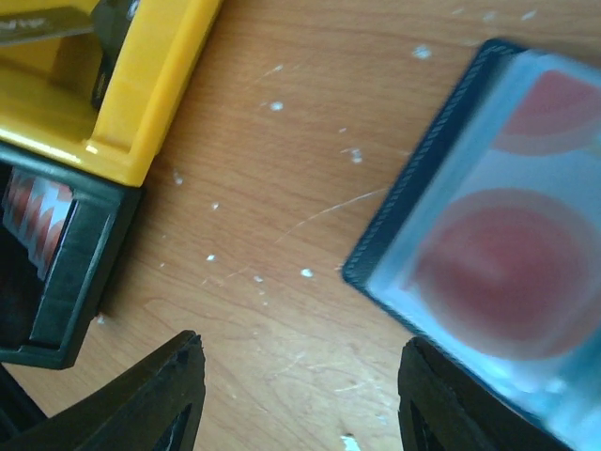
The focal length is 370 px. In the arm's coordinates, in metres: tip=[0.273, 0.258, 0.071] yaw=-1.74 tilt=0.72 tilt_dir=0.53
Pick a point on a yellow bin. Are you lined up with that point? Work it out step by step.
Yellow bin: pixel (49, 117)
Spot straight below the gripper: (381, 310)
Error right in the image ≈ -0.149 m
Error up in the image ≈ 0.091 m
Image right, in the arm's axes = (cos(yaw), sin(yaw)) = (cos(-1.74), sin(-1.74)) = (-0.168, -0.986)
Image up, in the arm's axes = (-sin(yaw), cos(yaw)) = (0.986, -0.168)
Move = error right × image right + error up × image up = -0.149 × (-0.168, -0.986) + 0.091 × (0.986, -0.168) = (0.115, 0.132) m
Target = tip + move = (0.273, 0.258) + (0.115, 0.132) = (0.388, 0.390) m
Length of the move = √(0.115² + 0.132²) = 0.175 m
Lined up (within 0.02 m)? 0.175 ≥ 0.02, so no
